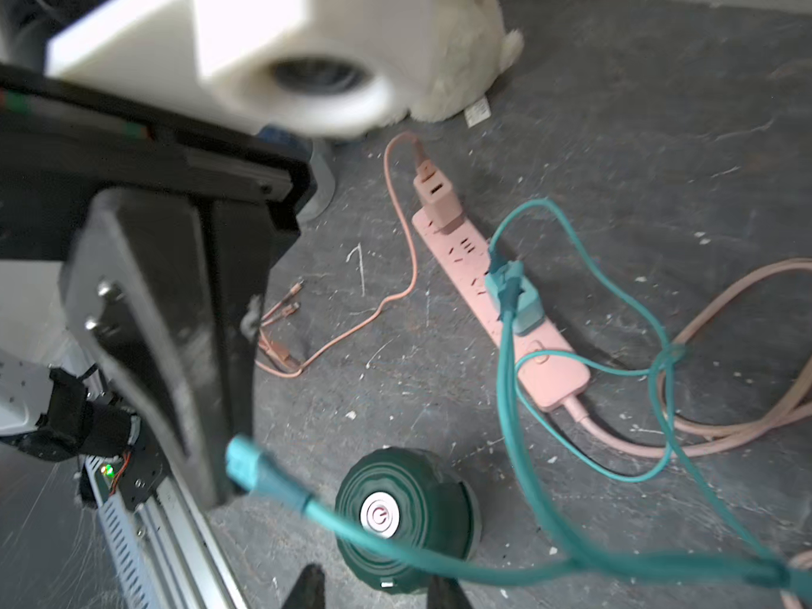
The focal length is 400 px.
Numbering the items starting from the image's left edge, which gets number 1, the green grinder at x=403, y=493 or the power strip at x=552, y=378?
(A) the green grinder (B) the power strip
(A)
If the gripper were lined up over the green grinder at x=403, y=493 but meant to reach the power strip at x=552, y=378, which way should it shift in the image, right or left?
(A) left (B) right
(B)
